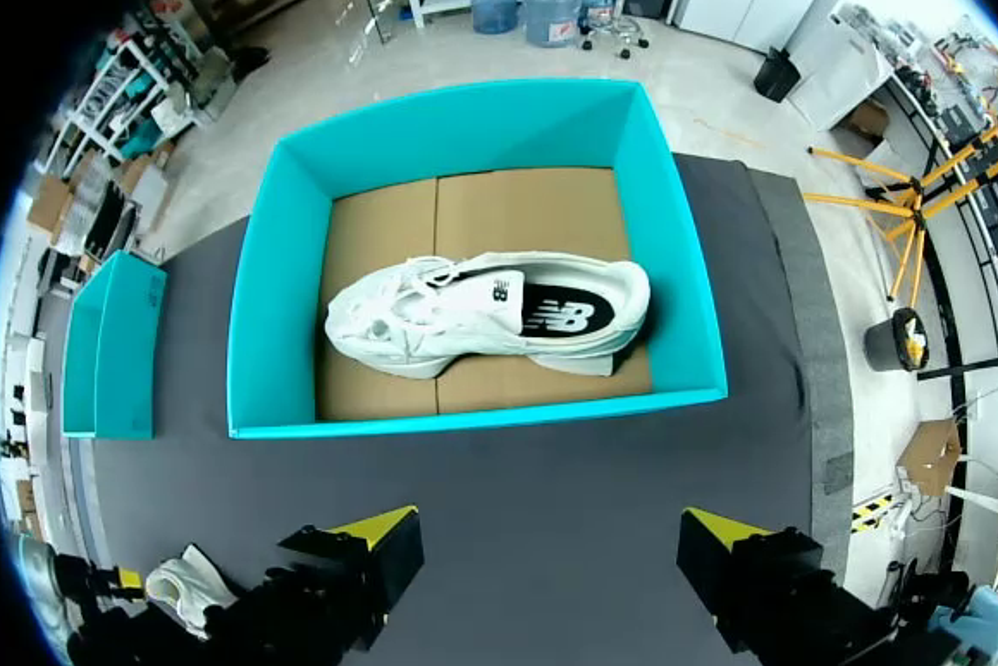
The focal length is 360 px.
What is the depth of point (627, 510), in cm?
34.2
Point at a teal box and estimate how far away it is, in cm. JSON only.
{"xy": [522, 123], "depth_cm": 29.5}
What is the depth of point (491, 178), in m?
0.37
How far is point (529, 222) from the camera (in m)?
0.36
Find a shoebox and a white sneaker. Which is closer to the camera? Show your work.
Shoebox: at (534, 164), depth ≈ 36.6 cm
White sneaker: at (565, 310), depth ≈ 30.4 cm
Compare the depths: 30.4 < 36.6
Closer to the camera: white sneaker
